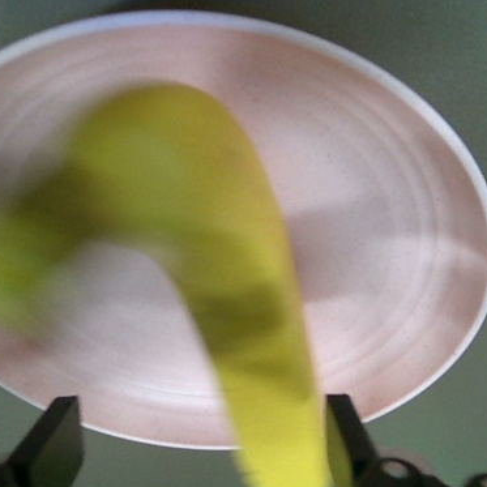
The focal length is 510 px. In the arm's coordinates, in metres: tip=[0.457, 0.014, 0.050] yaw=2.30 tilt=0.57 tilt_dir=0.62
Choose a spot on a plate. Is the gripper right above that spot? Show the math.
Plate: at (383, 192)
Where the gripper would land: (211, 345)
Offset right in the picture ≈ 0.052 m
Offset up in the picture ≈ 0.066 m
Picture right, in the arm's axes = (cos(yaw), sin(yaw)) = (cos(2.30), sin(2.30)) = (-0.666, 0.746)
Picture up, in the arm's axes = (-sin(yaw), cos(yaw)) = (-0.746, -0.666)
Move = offset right * picture right + offset up * picture up = 0.052 * (-0.666, 0.746) + 0.066 * (-0.746, -0.666) = (-0.084, -0.005) m
Target = tip + move = (0.457, 0.014) + (-0.084, -0.005) = (0.373, 0.009) m
Length of the move = sqrt((-0.084)^2 + (-0.005)^2) = 0.084 m
Lined up (within 0.02 m)? 0.084 >= 0.02, so no
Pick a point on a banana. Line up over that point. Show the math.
Banana: at (159, 175)
Where the gripper would land: (211, 345)
Offset right in the picture ≈ -0.013 m
Offset up in the picture ≈ 0.069 m
Picture right, in the arm's axes = (cos(yaw), sin(yaw)) = (cos(2.30), sin(2.30)) = (-0.666, 0.746)
Picture up, in the arm's axes = (-sin(yaw), cos(yaw)) = (-0.746, -0.666)
Move = offset right * picture right + offset up * picture up = -0.013 * (-0.666, 0.746) + 0.069 * (-0.746, -0.666) = (-0.043, -0.056) m
Target = tip + move = (0.457, 0.014) + (-0.043, -0.056) = (0.414, -0.042) m
Length of the move = sqrt((-0.043)^2 + (-0.056)^2) = 0.071 m
Already lined up (within 0.02 m)? 0.071 >= 0.02, so no
